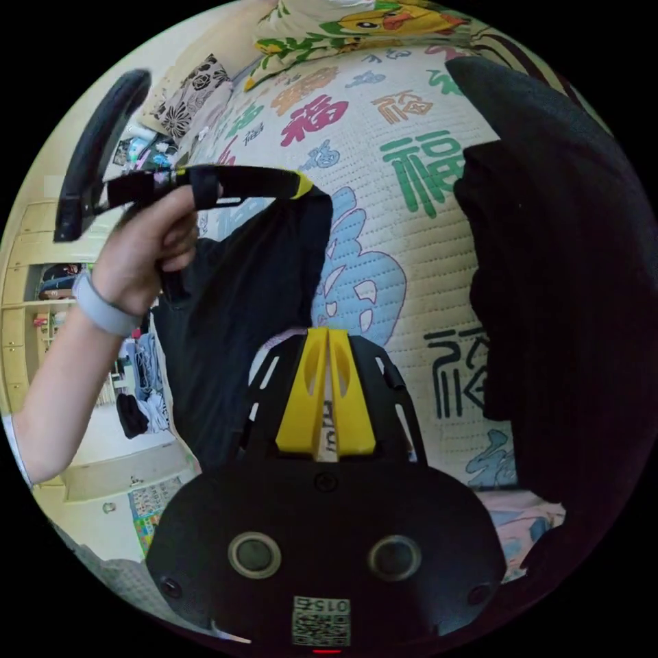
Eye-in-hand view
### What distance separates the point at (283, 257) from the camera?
204 mm

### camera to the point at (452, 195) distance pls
124 mm

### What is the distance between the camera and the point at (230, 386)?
283 mm

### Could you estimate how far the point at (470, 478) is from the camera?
120 mm

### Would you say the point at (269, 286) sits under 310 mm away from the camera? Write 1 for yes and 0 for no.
1

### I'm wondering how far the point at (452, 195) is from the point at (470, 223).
33 mm

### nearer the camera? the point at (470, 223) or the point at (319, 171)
The point at (470, 223)

